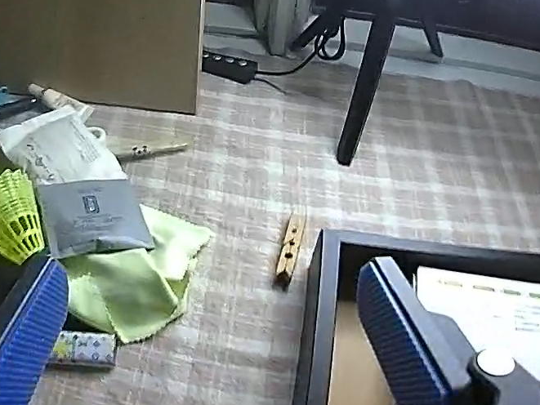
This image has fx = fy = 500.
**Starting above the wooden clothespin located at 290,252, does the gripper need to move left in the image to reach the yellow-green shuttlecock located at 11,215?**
Yes.

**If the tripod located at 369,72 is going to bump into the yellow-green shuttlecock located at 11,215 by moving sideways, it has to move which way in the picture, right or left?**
Left.

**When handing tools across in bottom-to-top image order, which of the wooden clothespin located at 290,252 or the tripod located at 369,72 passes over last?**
The tripod.

